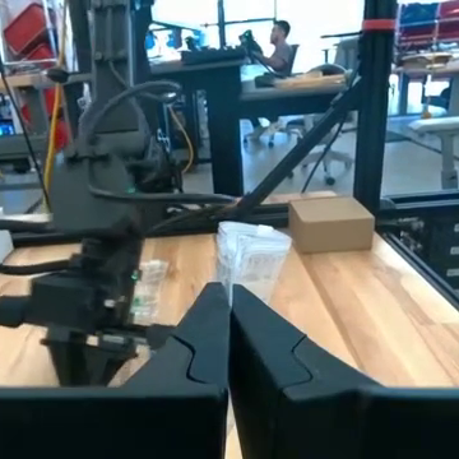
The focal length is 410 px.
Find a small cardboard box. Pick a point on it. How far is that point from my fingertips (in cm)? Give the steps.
Where the fingertips would meet: at (227, 305), depth ≈ 11.0 cm
Small cardboard box: at (332, 223), depth ≈ 60.6 cm
Ahead = object depth - fingertip depth = 60.6 - 11.0 = 49.6 cm
Right of the fingertips ≈ 19.9 cm
Down from the fingertips ≈ -3.3 cm
Straight-line distance = √(ahead² + right² + down²) = √(49.6² + 19.9² + (-3.3)²) = 53.5 cm
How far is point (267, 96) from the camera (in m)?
1.011
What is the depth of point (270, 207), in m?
0.746
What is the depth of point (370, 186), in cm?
69.1
